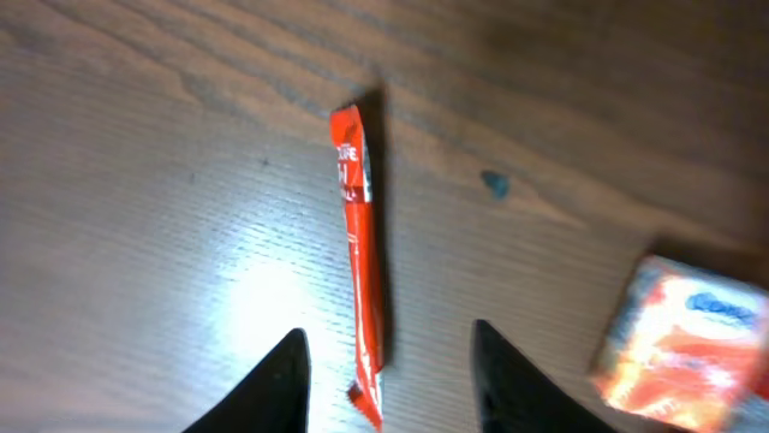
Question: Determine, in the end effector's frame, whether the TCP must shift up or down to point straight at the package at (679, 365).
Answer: down

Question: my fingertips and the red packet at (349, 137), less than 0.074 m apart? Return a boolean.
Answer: False

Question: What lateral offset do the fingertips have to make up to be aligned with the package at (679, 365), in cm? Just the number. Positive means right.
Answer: 13.9

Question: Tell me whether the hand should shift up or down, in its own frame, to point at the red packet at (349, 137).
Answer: up

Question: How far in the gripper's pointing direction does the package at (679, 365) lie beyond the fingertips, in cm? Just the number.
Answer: 6.4

